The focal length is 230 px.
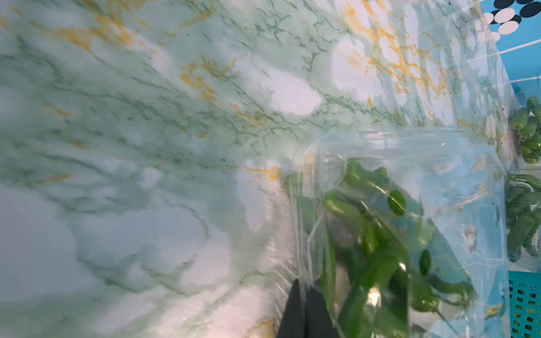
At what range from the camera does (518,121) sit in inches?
14.76

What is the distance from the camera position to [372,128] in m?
0.180

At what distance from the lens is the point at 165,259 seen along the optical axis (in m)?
0.111

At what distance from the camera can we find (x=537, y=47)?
1.094 ft

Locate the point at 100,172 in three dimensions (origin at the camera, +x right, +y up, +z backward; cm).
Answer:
(-6.4, -0.1, -9.9)

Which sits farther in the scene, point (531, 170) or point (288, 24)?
point (531, 170)

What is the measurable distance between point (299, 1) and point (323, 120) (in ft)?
0.235

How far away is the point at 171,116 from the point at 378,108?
0.155 meters

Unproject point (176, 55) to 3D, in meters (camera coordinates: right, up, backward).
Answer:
(-0.042, 0.049, -0.110)

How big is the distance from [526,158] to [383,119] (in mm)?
452

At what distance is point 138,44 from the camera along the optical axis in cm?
10.3

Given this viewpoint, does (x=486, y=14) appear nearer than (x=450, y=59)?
No

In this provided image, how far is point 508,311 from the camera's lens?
12.20 inches

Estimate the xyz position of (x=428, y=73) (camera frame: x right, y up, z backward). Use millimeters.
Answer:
(169, 96, -223)

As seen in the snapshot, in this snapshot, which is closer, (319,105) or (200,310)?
(200,310)

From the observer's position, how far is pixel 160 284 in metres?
0.111

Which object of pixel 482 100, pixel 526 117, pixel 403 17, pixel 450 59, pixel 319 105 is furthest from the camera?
pixel 526 117

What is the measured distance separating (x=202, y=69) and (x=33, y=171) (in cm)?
7.1

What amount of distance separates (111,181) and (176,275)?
0.155ft

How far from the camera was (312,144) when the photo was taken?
14.9 centimetres

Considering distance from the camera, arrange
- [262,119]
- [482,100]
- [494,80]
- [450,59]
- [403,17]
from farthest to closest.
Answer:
1. [494,80]
2. [482,100]
3. [450,59]
4. [403,17]
5. [262,119]

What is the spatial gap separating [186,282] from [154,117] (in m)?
0.072

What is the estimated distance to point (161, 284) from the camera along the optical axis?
0.111m
